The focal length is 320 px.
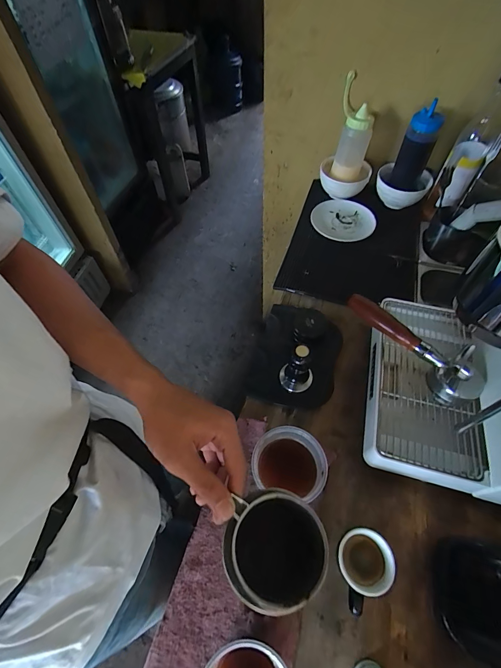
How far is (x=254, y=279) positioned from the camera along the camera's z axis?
1.717m

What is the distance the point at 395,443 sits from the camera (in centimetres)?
44.8

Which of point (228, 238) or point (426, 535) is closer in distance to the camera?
point (426, 535)

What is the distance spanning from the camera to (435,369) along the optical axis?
478mm

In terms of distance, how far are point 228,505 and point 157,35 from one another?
2.315 meters

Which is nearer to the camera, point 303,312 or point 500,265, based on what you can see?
point 500,265

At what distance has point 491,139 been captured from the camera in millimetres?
698

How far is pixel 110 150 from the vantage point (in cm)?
153.8

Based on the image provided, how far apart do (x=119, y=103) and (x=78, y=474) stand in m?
1.662

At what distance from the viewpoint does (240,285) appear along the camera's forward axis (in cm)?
170.3

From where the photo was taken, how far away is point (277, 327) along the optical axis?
616 mm

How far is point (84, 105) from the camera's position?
1.345 m

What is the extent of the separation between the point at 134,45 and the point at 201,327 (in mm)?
1595

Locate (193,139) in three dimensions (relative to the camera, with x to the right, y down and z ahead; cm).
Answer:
(-40.0, -135.7, 221.0)

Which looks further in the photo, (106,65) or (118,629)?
(106,65)

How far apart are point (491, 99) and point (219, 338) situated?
1.208 meters

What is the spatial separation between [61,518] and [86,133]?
5.559 feet

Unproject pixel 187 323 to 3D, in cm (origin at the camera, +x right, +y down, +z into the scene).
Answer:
(-31.1, -5.4, 156.9)

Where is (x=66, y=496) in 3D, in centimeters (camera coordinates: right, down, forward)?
(-16.3, 14.4, 28.0)

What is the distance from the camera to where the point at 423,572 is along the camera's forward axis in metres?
0.405

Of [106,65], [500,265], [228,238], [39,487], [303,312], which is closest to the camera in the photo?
[39,487]

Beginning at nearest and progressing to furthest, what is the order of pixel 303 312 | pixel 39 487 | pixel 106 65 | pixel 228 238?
1. pixel 39 487
2. pixel 303 312
3. pixel 106 65
4. pixel 228 238

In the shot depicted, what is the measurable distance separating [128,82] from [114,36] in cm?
14.8
